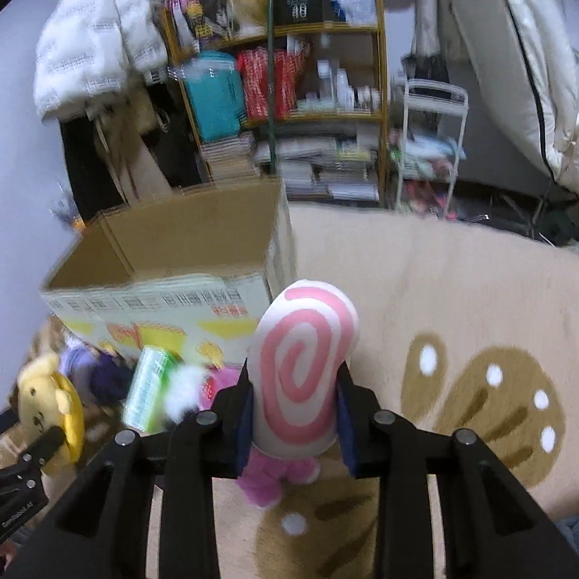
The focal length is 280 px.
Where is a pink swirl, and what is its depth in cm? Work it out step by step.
Location: (300, 374)
Opposite edges: (247, 359), (335, 378)
Apparent span = √((335 - 247)² + (378 - 359)²) = 90 px
Actual span ≈ 3.3 cm
Depth = focal length × actual span / apparent span = 280 × 3.3 / 90 = 10.3 cm
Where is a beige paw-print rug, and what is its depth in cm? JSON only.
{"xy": [496, 311], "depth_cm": 25.6}
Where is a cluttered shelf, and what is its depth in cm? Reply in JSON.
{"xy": [296, 89], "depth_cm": 75.0}
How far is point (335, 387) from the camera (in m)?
0.097
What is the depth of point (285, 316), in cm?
10.4
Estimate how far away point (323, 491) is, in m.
0.179
